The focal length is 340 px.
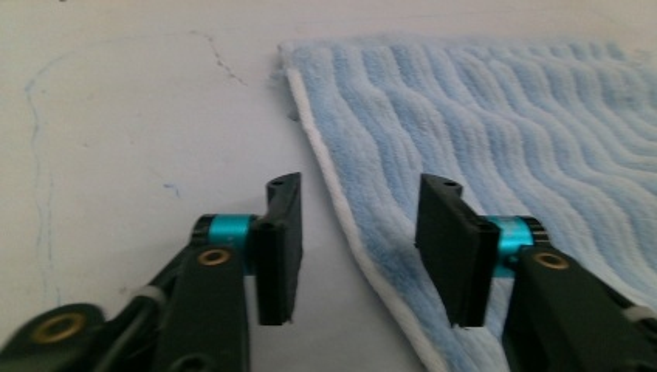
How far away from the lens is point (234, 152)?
12.9 cm

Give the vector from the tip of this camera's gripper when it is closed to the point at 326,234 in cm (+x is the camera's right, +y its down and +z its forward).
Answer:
(-1.0, 1.0, 0.5)

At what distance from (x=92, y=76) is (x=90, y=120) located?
0.079ft

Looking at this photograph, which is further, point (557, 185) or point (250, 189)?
point (557, 185)

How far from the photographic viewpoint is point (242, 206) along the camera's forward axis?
11.7 centimetres

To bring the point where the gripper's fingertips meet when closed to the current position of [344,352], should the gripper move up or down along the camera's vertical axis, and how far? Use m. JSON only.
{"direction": "down", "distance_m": 0.041}

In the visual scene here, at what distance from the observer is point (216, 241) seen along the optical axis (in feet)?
0.24

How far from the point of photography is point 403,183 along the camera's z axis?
0.449 ft

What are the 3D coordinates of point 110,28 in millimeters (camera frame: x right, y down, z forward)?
(-100, -72, 153)

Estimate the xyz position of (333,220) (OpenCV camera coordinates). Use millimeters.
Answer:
(2, 13, 122)

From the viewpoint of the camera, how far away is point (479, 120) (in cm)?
16.4

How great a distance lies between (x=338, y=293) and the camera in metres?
0.11

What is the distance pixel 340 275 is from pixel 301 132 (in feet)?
0.20

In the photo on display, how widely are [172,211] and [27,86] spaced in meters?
0.08

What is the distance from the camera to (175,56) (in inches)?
5.97

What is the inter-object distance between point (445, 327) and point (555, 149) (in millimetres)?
117

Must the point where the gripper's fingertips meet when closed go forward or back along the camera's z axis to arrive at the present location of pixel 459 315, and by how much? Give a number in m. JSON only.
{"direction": "back", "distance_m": 0.039}

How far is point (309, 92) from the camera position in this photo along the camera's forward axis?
5.99 inches

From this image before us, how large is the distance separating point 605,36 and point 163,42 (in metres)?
0.32

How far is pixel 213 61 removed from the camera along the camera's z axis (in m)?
0.15

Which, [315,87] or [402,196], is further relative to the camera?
[315,87]

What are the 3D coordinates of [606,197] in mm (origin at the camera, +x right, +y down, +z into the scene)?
(128, 5, 153)

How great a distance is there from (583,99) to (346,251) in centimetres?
18.2

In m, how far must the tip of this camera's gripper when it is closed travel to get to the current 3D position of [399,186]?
0.03

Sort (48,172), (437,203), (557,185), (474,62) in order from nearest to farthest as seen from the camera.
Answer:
(437,203), (48,172), (557,185), (474,62)

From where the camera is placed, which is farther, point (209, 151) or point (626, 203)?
point (626, 203)

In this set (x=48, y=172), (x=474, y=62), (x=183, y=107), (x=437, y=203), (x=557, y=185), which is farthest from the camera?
(x=474, y=62)
